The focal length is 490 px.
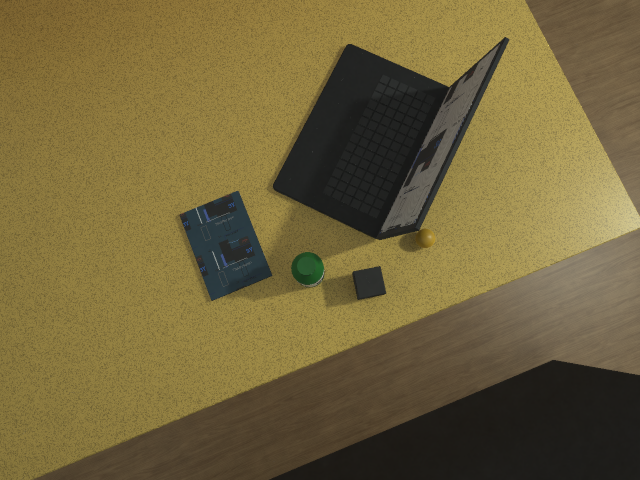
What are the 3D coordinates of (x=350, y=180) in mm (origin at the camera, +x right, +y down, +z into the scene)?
(57, -111, 914)

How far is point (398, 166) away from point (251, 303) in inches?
14.70

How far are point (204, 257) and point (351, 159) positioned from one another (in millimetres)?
329

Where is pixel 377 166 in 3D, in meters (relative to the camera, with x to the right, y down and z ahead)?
(0.108, -0.138, 0.916)

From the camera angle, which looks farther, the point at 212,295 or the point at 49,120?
the point at 49,120

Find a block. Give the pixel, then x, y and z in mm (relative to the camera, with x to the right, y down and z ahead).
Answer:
[369,283], at (86, 75, 845)

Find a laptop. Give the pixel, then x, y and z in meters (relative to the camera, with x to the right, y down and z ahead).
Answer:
(381, 141), at (0.117, -0.187, 0.925)

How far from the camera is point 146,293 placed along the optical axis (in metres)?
0.902

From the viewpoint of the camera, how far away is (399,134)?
0.925m

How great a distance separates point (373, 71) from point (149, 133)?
453 mm

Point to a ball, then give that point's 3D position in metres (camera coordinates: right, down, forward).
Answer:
(425,238), at (0.188, -0.003, 0.869)

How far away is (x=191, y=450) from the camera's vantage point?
61.20 inches

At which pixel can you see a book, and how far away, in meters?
[225, 245], 0.904 meters

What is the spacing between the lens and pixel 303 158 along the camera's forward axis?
0.924 m

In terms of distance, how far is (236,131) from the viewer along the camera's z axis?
949 mm

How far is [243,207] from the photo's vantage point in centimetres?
91.5

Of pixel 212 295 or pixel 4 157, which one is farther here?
pixel 4 157

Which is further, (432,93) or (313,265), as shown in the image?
(432,93)

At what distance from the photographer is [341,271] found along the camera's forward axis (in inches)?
35.38

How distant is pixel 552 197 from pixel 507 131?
150 mm

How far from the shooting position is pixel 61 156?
951 mm
